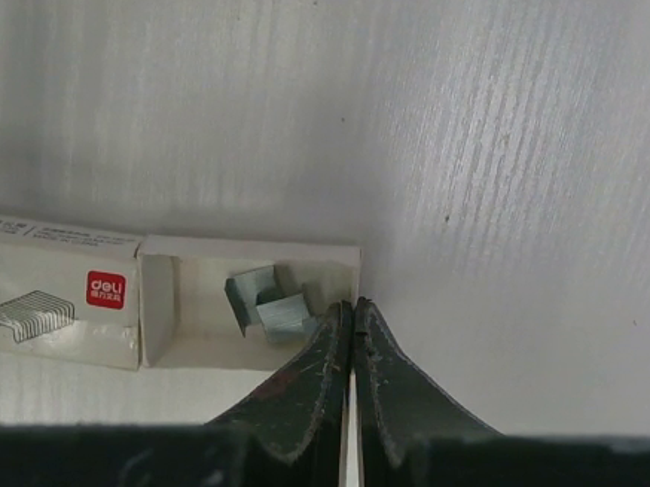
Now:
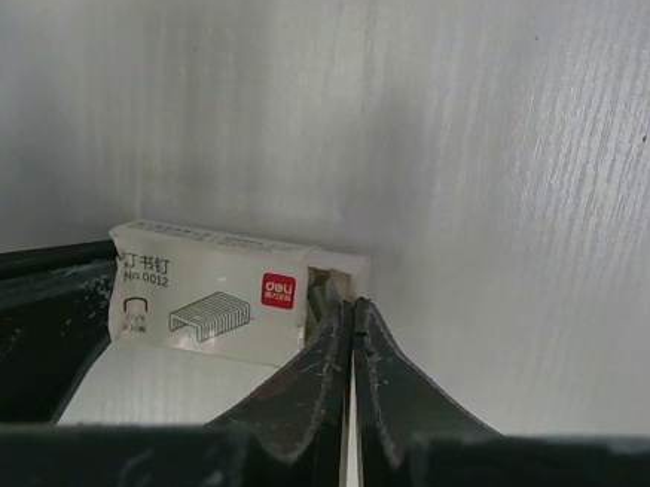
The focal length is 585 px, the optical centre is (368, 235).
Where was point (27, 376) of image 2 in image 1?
moved
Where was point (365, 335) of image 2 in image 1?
on the gripper
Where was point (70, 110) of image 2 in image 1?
out of view
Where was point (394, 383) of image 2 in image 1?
on the gripper
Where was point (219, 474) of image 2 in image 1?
on the gripper
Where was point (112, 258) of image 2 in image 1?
moved
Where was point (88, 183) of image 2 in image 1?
out of view
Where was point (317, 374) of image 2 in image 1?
on the gripper
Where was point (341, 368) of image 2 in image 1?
on the gripper
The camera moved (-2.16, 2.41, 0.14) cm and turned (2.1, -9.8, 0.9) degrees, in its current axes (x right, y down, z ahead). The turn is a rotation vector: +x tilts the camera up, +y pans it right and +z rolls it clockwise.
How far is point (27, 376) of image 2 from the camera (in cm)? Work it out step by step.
Match in image 1: it moved, so can't triangulate
Depth ~ 13.6 cm
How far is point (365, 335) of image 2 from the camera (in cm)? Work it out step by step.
Match in image 1: it moves with the camera, so can't triangulate
Depth ~ 11.6 cm
